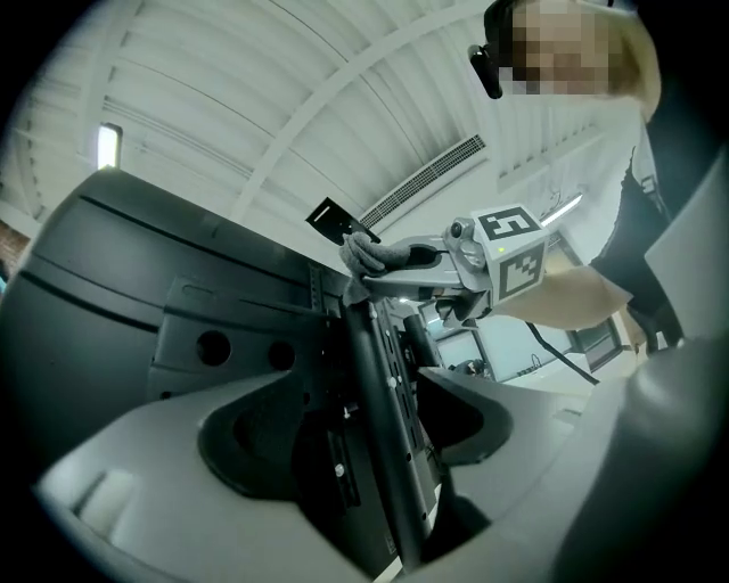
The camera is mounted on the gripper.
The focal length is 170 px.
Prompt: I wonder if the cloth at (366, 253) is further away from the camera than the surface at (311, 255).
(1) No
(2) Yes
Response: (1) No

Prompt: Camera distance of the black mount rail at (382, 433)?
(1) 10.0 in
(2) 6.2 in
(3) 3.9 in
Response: (2) 6.2 in

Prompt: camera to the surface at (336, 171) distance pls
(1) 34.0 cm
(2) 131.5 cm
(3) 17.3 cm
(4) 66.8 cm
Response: (2) 131.5 cm

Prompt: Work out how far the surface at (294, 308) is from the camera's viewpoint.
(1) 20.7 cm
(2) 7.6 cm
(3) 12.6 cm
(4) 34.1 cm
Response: (1) 20.7 cm

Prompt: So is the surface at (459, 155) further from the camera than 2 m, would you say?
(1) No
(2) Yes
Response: (1) No

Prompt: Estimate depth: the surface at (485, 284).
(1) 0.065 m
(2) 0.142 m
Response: (2) 0.142 m

